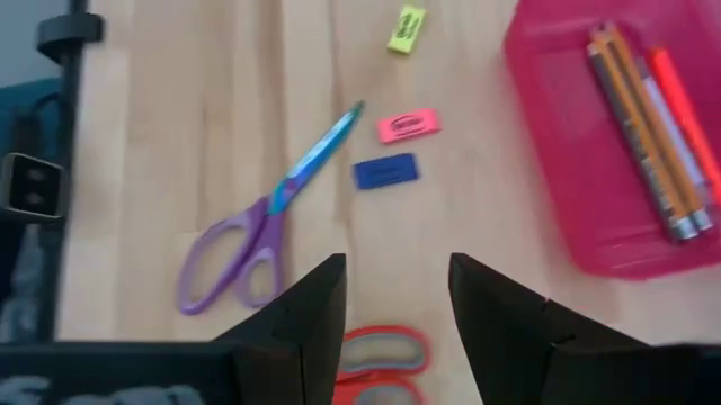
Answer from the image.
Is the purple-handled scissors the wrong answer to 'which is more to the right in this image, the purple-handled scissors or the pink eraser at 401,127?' yes
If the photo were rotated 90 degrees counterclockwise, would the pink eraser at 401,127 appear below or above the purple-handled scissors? above
